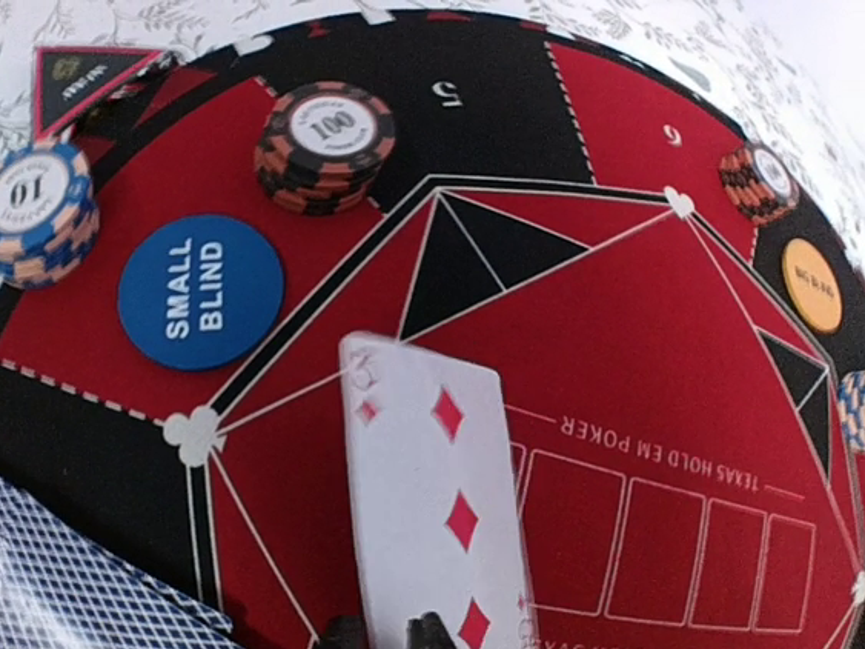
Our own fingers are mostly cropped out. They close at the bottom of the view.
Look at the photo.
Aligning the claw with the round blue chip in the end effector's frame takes 5.1 cm to the left and 4.7 cm up.
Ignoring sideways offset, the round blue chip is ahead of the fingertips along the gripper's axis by 7.6 cm.
